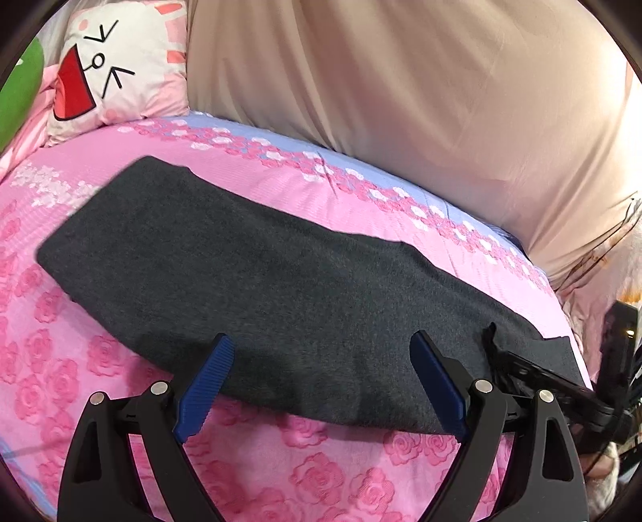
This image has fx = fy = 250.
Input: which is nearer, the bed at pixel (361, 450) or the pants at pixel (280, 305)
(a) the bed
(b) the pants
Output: (a)
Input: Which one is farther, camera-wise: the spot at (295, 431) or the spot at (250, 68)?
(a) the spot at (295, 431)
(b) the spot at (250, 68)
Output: (b)
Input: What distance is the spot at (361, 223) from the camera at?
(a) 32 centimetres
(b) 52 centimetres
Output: (a)
